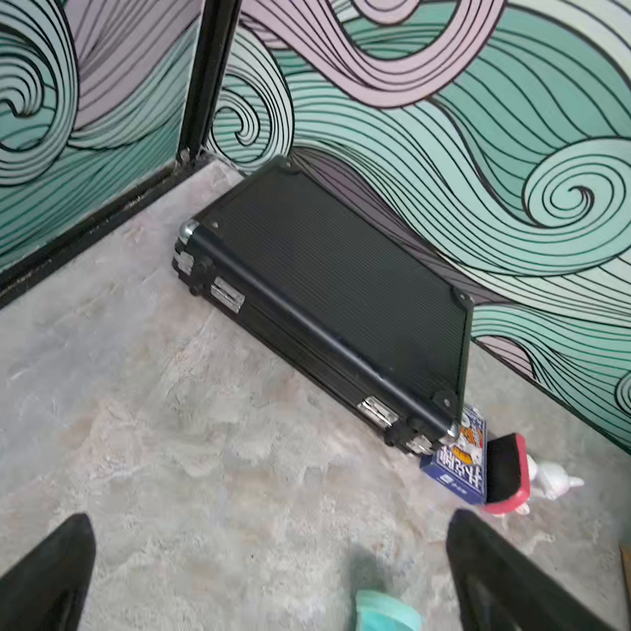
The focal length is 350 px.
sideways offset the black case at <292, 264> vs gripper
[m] right by 0.022 m
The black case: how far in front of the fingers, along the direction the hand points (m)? ~0.258 m
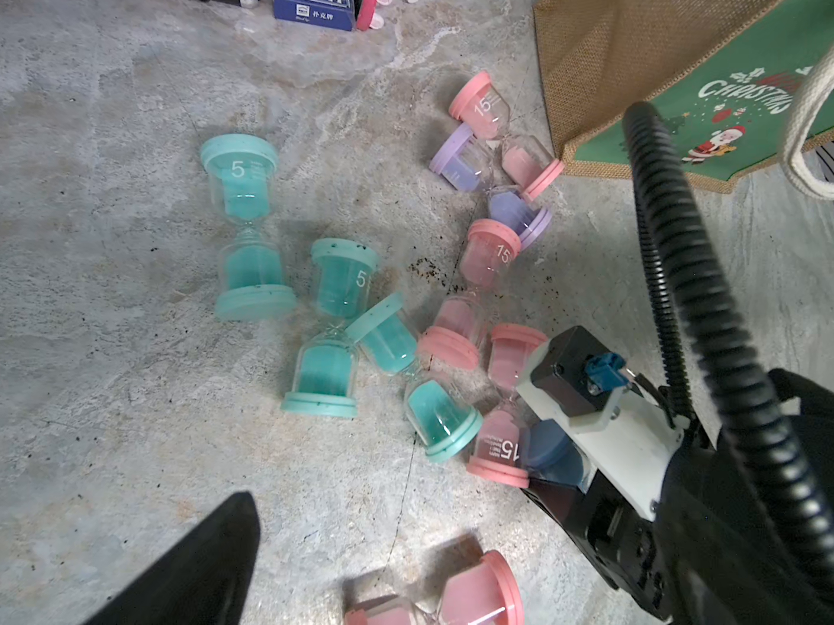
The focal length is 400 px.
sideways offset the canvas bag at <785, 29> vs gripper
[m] right by 0.202 m
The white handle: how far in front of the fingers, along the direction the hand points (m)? ~0.209 m
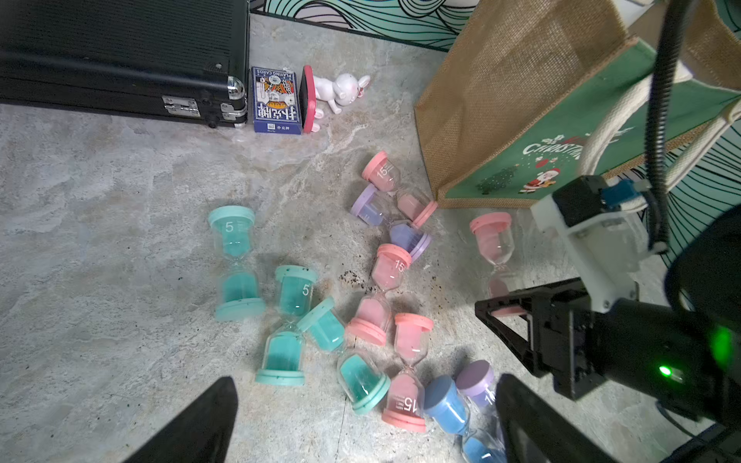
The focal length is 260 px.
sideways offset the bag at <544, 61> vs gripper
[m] right by 0.165 m
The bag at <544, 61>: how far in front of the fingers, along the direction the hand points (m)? ~0.218 m
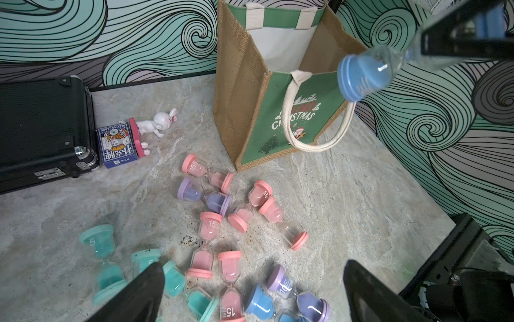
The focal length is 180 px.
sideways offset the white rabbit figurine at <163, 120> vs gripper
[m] left by 0.205 m
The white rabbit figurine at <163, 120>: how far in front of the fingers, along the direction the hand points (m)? ~0.347 m
